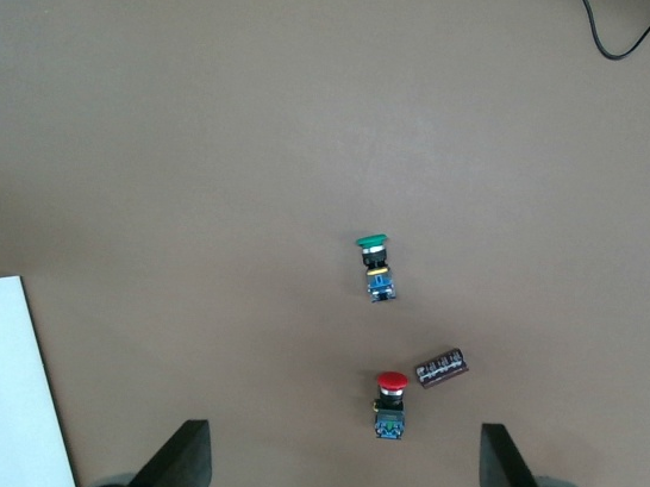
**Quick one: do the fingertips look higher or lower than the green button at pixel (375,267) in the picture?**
lower

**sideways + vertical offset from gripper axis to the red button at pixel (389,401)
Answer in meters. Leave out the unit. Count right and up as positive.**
(0.026, -0.153)

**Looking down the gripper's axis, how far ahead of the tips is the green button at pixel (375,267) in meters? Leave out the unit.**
0.391

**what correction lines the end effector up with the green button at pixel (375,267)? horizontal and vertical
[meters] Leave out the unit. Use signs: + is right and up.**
(0.009, 0.015)

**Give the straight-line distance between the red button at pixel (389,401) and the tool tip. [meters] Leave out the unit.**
0.421

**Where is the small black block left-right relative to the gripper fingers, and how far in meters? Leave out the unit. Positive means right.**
0.092

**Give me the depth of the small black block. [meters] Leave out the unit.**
0.566

